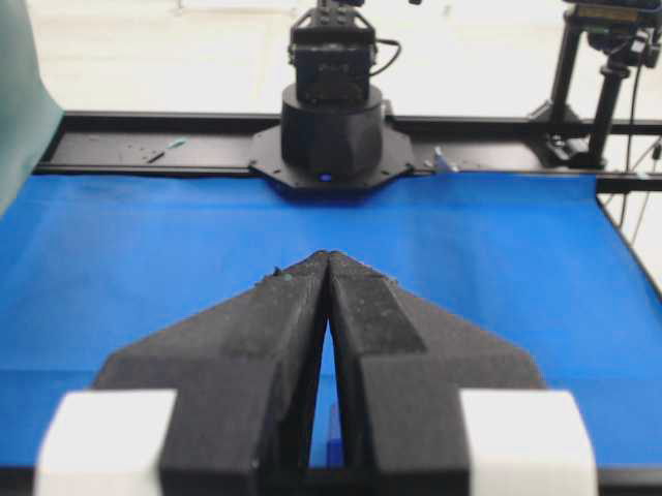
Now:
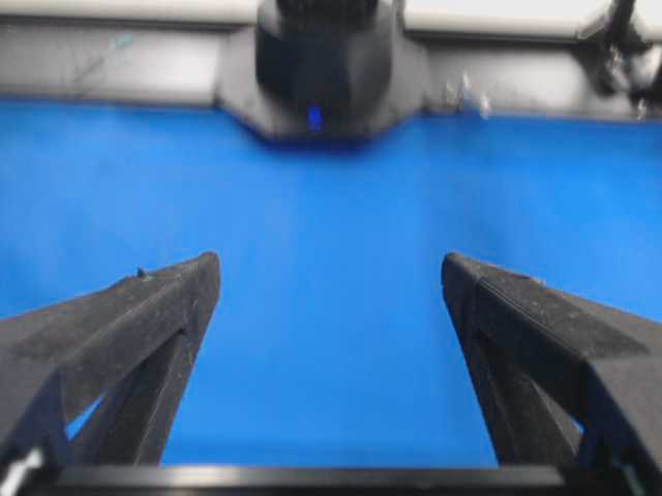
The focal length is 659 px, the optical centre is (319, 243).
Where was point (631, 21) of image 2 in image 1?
[567, 116]
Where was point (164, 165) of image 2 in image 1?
[214, 213]
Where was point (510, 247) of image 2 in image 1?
[476, 257]
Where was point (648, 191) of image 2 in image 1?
[581, 222]
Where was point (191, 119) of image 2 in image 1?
[233, 184]
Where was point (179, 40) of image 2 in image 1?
[219, 139]
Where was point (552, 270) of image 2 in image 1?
[508, 270]
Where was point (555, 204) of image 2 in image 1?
[510, 231]
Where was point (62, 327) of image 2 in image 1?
on the gripper
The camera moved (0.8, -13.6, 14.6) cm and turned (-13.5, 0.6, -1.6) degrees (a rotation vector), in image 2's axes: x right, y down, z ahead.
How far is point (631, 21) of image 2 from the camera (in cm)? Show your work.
In image 1: (567, 116)
Lens distortion: small
With the camera's turn undone = (567, 116) rotated by (13.5, -0.6, 1.6) degrees = (584, -47)
Disparity in y = -47 - 21 = -68 px
Pixels from centre = -47 - 243 = -290 px
Depth = (focal length * move down - pixels from centre * move ahead) / disparity = (659 * (-13.6) - (-290) * 14.6) / (-68) = (-8962.4 - (-4234)) / (-68) = -4728.4 / (-68) = 69.5 cm
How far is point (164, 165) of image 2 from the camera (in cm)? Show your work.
In image 1: (214, 213)
Lens distortion: small
With the camera's turn undone = (214, 213) rotated by (13.5, -0.6, 1.6) degrees = (206, 49)
Disparity in y = 49 - 165 = -116 px
Pixels from centre = 49 - 243 = -194 px
Depth = (focal length * move down - pixels from centre * move ahead) / disparity = (659 * (-13.6) - (-194) * 14.6) / (-116) = (-8962.4 - (-2832.4)) / (-116) = -6130 / (-116) = 52.8 cm
